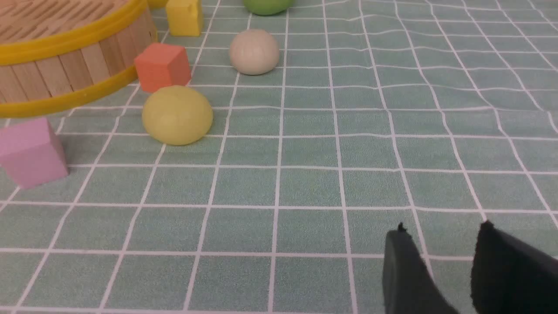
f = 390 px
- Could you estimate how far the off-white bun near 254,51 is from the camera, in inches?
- Around 15.6 in.
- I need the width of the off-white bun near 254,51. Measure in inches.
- Around 2.0 in.
